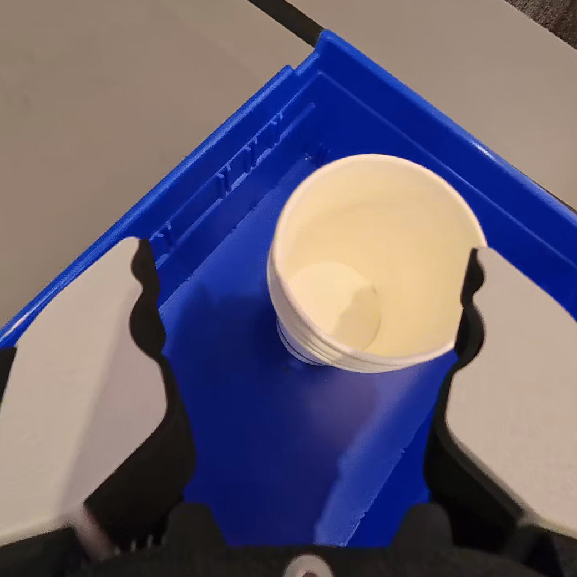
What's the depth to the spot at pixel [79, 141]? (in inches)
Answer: 12.7in
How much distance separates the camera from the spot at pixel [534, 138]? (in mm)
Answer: 372mm
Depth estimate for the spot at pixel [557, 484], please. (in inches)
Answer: 2.4in
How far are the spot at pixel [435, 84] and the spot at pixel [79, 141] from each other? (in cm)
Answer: 28.9cm
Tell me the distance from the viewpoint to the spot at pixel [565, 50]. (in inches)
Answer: 15.8in
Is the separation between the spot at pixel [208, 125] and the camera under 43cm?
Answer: yes
